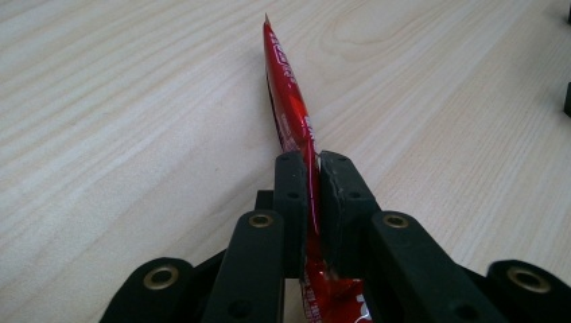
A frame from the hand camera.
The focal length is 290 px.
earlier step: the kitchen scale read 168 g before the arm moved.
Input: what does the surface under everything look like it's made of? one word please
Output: wood
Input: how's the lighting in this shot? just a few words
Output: soft and a bit dim
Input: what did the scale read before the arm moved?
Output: the scale read 168 g.
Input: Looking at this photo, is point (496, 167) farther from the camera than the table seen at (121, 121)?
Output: Yes.
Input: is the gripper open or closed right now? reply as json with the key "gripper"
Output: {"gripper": "closed"}
